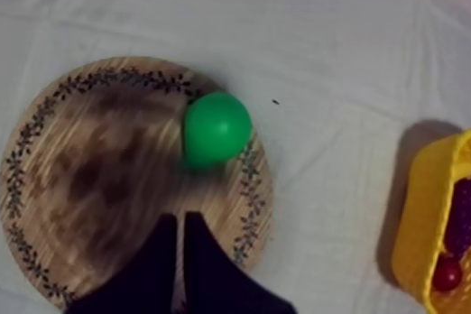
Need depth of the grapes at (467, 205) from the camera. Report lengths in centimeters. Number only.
34.2
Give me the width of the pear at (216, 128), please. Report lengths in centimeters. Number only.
6.4
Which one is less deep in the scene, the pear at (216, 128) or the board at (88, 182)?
pear
